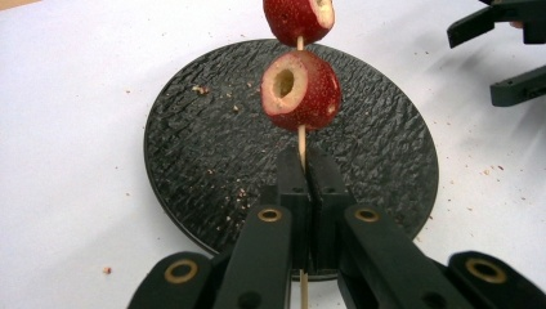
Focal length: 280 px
Which is closer: the surface at (433, 74), the surface at (204, 66)? Reply in plain English.

From the camera's viewpoint, the closer of the surface at (433, 74) and the surface at (204, 66) is the surface at (204, 66).

Compute the norm of the vector from the surface at (313, 232) to the surface at (211, 215). Give it in cm. Reply in plain English.

Measured in 3D, the distance from the surface at (313, 232) to the surface at (211, 215) is 9.6 cm.

checking depth order, the surface at (36, 130) or the surface at (211, 215) nearer the camera? Reply in plain English.

Looking at the surface at (36, 130) and the surface at (211, 215), what sits nearer the lens is the surface at (211, 215).

Let me know the depth of the surface at (415, 99). Give it in cm. Reply in plain English.

The surface at (415, 99) is at a depth of 26.9 cm.

Say the depth of the surface at (236, 61). Give it in cm. Reply in plain English.

From where the picture was taken, the surface at (236, 61) is about 24.3 cm away.

Tell me the distance from the viewpoint to the surface at (313, 232). Give it in cm. Reply in plain English.

The estimated depth of the surface at (313, 232) from the camera is 8.3 cm.

Checking: how far is the surface at (236, 61) from the surface at (415, 99), in cm? Reply in plain English.

The distance from the surface at (236, 61) to the surface at (415, 99) is 17.4 cm.

